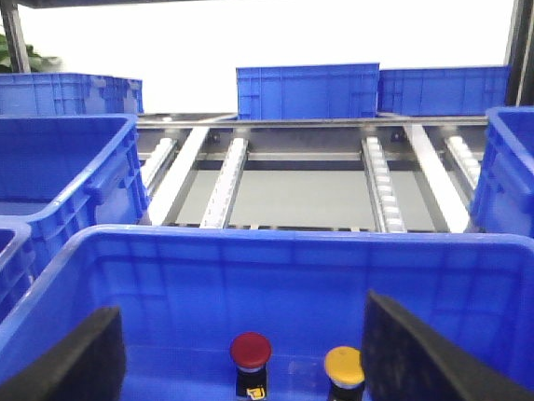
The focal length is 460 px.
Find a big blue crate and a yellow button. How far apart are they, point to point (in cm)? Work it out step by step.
Big blue crate: pixel (334, 89), depth: about 141.1 cm
Yellow button: pixel (342, 360), depth: about 40.7 cm
Difference across the image: about 54.3 cm
Depth difference = 141.1 - 40.7 = 100.4 cm
Straight-line distance = sqrt(difference across the image^2 + depth difference^2) = sqrt(54.3^2 + 100.4^2) = 114.1 cm
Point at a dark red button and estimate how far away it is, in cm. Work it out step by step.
Pixel: (251, 348)
Edges: (230, 350), (271, 350)
Apparent span = 271 - 230 = 41 px
True span: about 3.8 cm
Distance from the camera = focal length * true span / apparent span = 460 * 3.8 / 41 = 42.6 cm
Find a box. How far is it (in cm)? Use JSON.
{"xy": [437, 91], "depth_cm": 171.2}
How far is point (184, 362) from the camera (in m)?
0.51
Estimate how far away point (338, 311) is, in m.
0.46
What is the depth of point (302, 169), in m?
1.09
